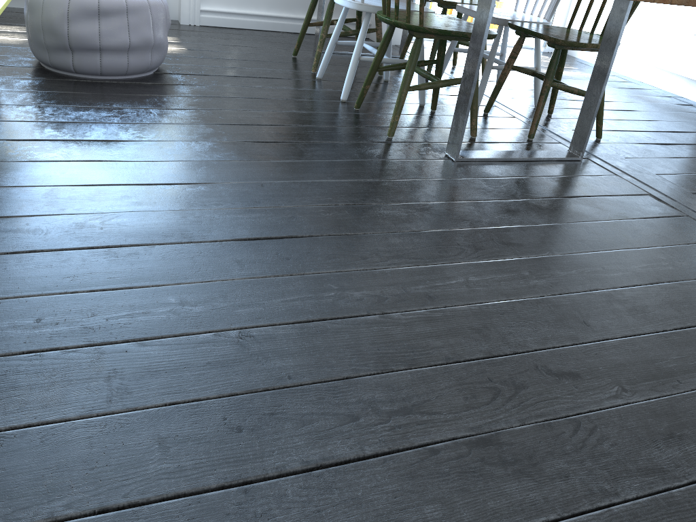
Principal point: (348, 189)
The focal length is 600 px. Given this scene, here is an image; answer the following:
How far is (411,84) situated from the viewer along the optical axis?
329 cm

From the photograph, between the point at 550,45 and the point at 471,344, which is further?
the point at 550,45

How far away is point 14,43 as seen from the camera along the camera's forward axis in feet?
9.54

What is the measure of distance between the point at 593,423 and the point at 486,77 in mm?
2149

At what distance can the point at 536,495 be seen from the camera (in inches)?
36.6

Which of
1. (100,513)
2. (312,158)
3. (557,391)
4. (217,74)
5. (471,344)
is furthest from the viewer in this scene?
(217,74)

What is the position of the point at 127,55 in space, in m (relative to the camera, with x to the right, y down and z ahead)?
(-0.95, -0.58, 2.57)

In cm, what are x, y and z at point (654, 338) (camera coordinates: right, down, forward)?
(70, 34, 137)

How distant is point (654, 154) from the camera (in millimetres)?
2709

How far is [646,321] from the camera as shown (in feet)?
4.68

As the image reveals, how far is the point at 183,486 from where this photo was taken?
2.81 feet

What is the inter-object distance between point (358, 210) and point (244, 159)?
0.47m

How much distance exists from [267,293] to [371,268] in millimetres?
285

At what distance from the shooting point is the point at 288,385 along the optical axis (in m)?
1.07

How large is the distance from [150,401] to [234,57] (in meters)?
2.54

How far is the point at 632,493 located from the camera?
96 cm

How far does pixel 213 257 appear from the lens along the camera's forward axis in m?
1.41

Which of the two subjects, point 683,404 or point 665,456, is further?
point 683,404

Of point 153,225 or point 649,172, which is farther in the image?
point 649,172

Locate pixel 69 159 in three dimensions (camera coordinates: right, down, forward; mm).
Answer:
(-836, -91, 1798)

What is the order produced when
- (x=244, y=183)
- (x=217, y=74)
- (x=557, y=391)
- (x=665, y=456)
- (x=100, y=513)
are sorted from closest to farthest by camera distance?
(x=100, y=513) < (x=665, y=456) < (x=557, y=391) < (x=244, y=183) < (x=217, y=74)

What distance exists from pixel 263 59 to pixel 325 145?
1.29 metres

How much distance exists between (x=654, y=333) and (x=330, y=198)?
3.02ft
